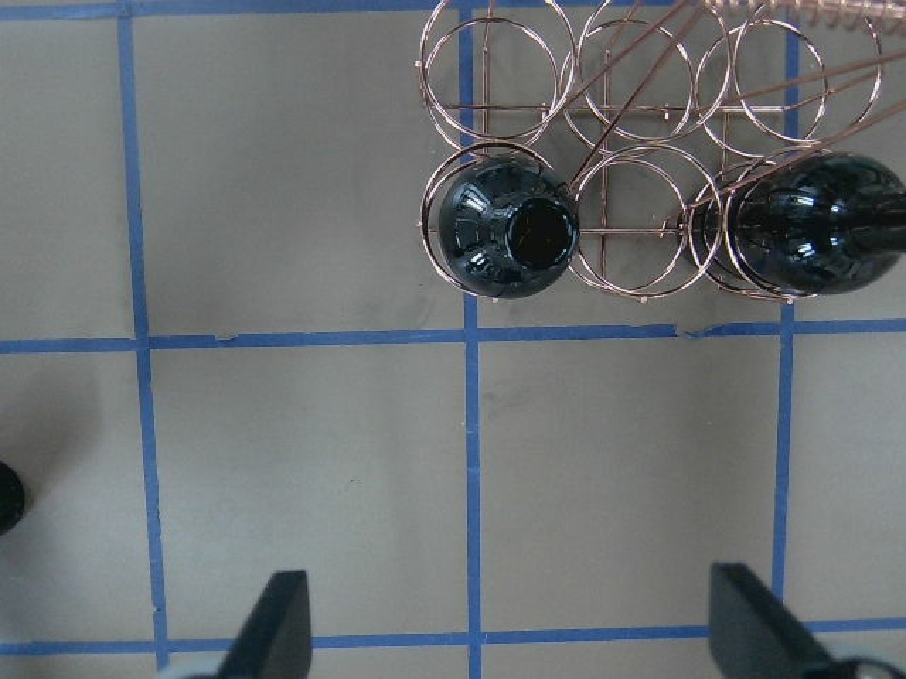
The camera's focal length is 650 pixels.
Query: the bottle at 507,219 relative to the jaws, all three axes please
[centimetres]
Result: right by 0.6 centimetres; up by 9.4 centimetres; forward by 7.8 centimetres
